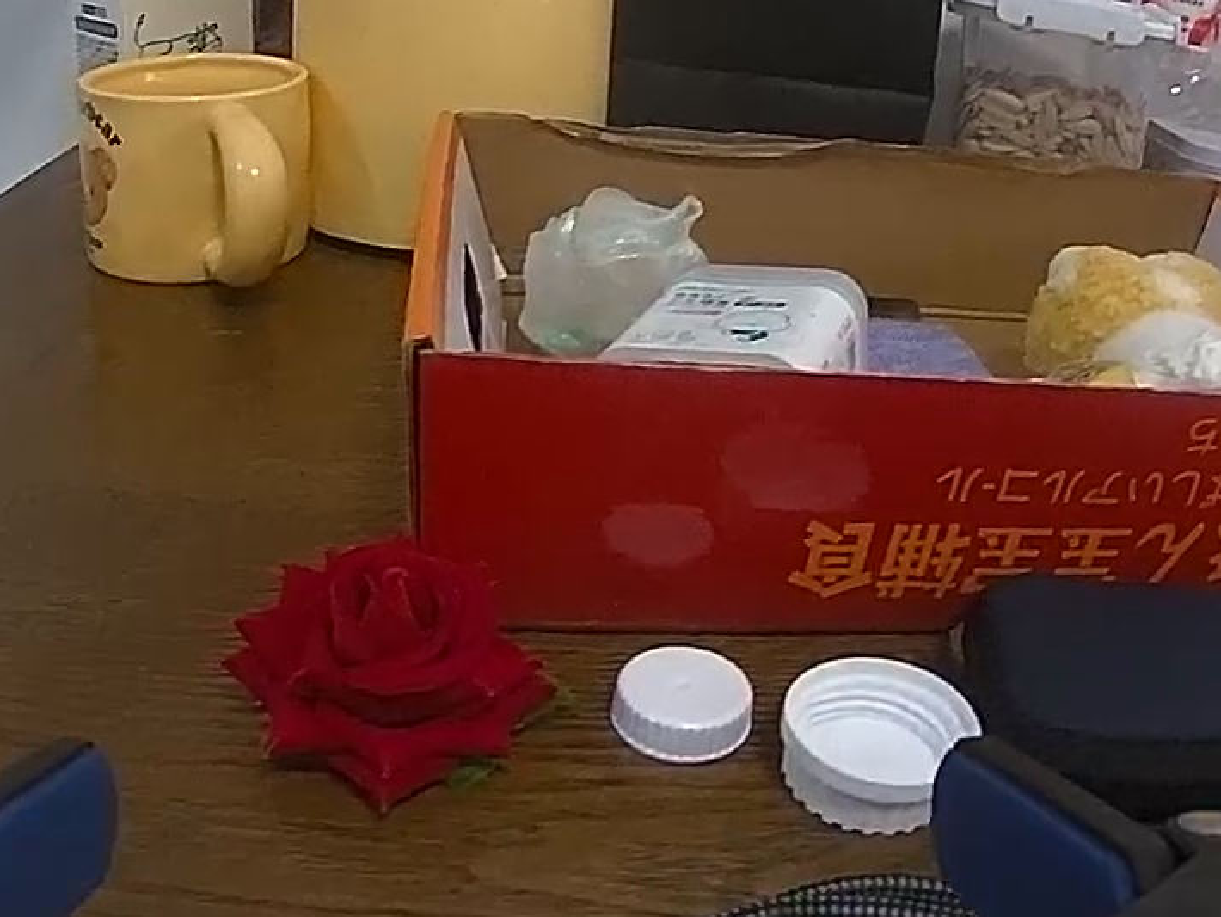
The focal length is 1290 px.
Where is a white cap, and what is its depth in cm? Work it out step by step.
Position in the image: (683, 707)
Edges: (613, 705), (752, 705)
Size in pixels = 752 - 613 = 139 px
True size: about 2.9 cm
Distance from the camera = focal length * true size / size in pixels = 1290 * 2.9 / 139 = 26.9 cm
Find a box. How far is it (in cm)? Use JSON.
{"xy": [616, 489], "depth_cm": 27.8}
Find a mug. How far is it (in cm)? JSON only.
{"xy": [186, 148], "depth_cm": 46.4}
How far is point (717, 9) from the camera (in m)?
0.620
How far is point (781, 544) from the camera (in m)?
0.285
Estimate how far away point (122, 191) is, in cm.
47.7
